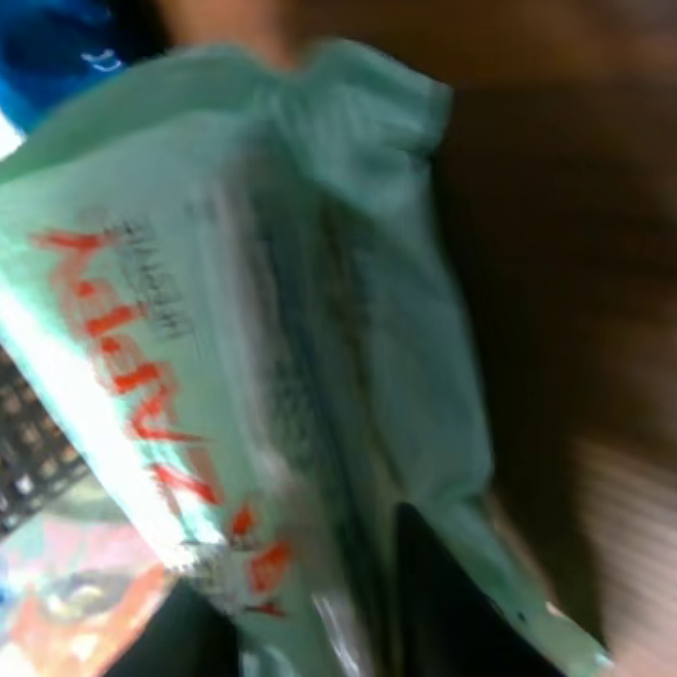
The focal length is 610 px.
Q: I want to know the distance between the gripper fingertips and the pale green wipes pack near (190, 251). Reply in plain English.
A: The Euclidean distance from the gripper fingertips to the pale green wipes pack near (190, 251) is 5 cm.
